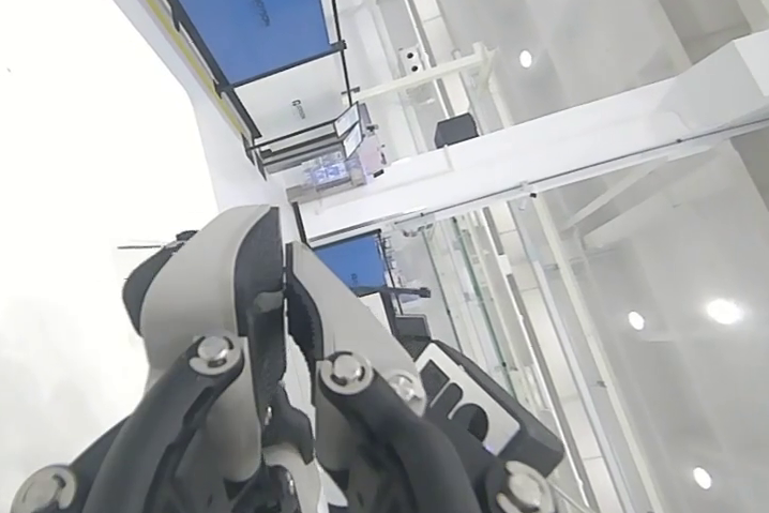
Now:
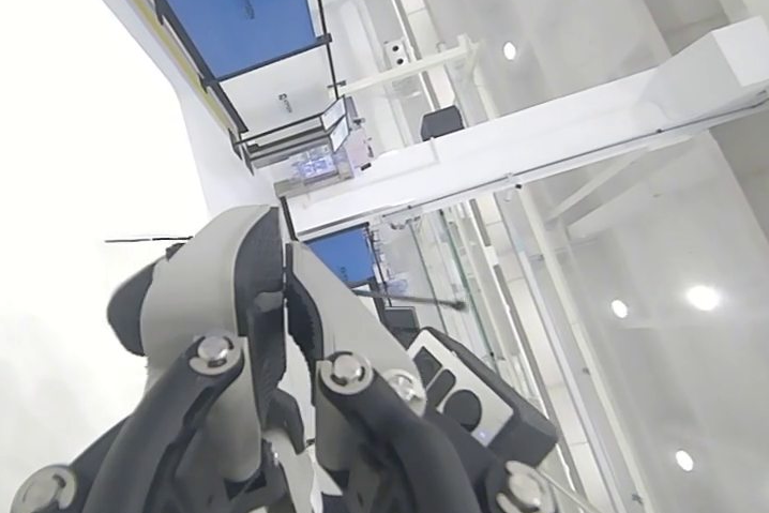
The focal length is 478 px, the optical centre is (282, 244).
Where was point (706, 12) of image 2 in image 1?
[728, 20]
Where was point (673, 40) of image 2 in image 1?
[693, 48]
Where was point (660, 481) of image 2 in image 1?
[677, 499]
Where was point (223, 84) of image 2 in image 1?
[237, 89]
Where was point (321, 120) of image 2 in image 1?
[335, 126]
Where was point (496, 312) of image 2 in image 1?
[509, 321]
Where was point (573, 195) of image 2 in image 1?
[589, 204]
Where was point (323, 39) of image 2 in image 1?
[338, 45]
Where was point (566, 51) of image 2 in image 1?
[583, 60]
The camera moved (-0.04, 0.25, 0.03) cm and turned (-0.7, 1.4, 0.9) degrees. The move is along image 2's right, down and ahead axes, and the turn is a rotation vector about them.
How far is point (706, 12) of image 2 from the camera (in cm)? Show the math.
Match in image 1: (728, 20)
Lens distortion: small
With the camera's turn undone = (728, 20) rotated by (0.7, -1.4, -0.9) degrees = (706, 11)
Parallax in y = 11 - 12 = -1 px, too small to triangulate
Estimated depth ≈ 310.2 cm
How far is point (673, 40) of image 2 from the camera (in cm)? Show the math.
Match in image 1: (693, 48)
Lens distortion: small
With the camera's turn undone = (693, 48) rotated by (0.7, -1.4, -0.9) degrees = (672, 39)
Parallax in x = 672 - 673 = -1 px, too small to triangulate
Estimated depth ≈ 334.9 cm
